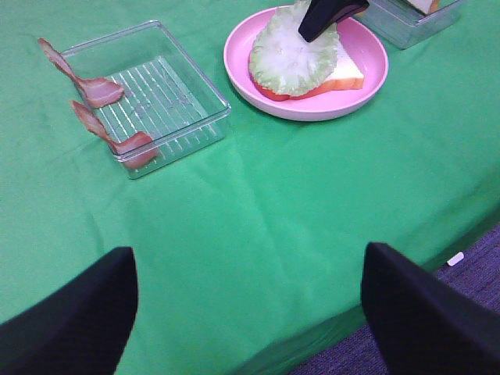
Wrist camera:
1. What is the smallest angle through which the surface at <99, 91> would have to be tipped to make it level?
about 12 degrees
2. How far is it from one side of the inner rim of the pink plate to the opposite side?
about 201 mm
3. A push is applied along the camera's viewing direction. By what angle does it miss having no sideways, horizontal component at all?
about 33 degrees
